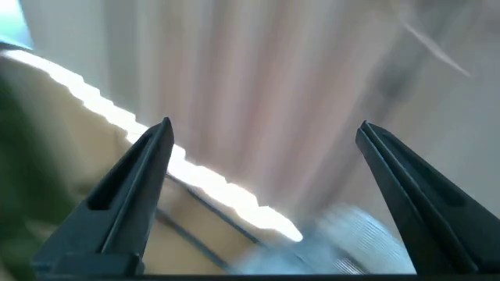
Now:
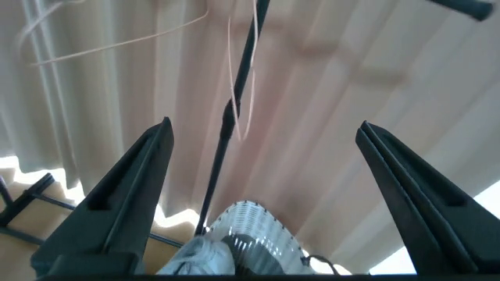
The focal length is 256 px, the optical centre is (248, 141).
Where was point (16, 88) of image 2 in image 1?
[164, 59]
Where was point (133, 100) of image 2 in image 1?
[259, 81]
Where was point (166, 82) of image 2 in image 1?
[298, 64]
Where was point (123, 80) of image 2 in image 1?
[255, 59]
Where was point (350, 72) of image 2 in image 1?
out of view
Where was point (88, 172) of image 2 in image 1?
[197, 151]
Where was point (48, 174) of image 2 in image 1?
hidden
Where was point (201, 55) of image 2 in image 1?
[347, 34]
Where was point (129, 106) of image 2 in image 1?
[253, 88]
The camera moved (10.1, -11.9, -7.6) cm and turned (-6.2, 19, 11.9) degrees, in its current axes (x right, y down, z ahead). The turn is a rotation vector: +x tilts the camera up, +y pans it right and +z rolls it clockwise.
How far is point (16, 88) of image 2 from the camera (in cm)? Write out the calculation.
Match in image 1: (164, 59)
Lens distortion: small
With the camera's turn undone = (164, 59) rotated by (6.2, -19, -11.9) degrees = (23, 41)
Parallax in y = 41 - 88 = -47 px
Pixels from centre = 41 - 141 = -100 px
Depth = (focal length · move down - pixels from centre · move ahead) / parallax = (256 · (-11.9) - (-100) · (-7.6)) / (-47) = (-3046.4 - 760) / (-47) = -3806.4 / (-47) = 81.0 cm
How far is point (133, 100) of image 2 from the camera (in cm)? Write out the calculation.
Match in image 1: (259, 81)
Lens distortion: small
With the camera's turn undone = (259, 81) rotated by (6.2, -19, -11.9) degrees = (154, 55)
Parallax in y = 55 - 100 = -45 px
Pixels from centre = 55 - 141 = -86 px
Depth = (focal length · move down - pixels from centre · move ahead) / parallax = (256 · (-11.9) - (-86) · (-7.6)) / (-45) = (-3046.4 - 653.6) / (-45) = -3700 / (-45) = 82.2 cm
